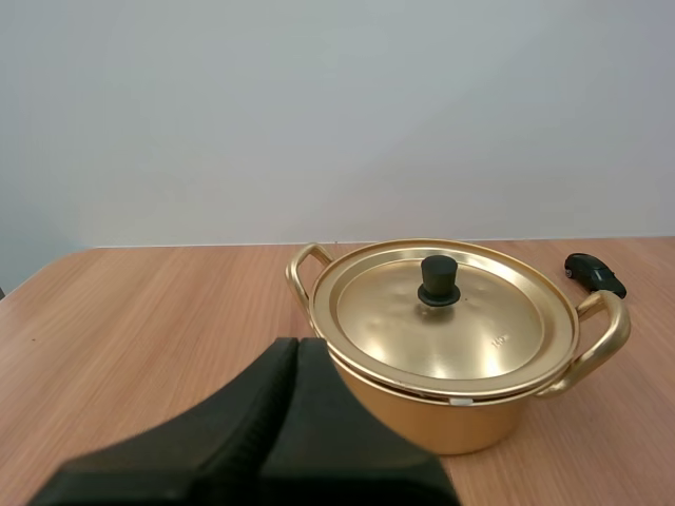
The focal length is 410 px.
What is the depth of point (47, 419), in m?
0.281
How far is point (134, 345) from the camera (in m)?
0.348
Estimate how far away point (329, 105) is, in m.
0.429
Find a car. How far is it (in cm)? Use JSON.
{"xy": [595, 274], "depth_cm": 39.3}
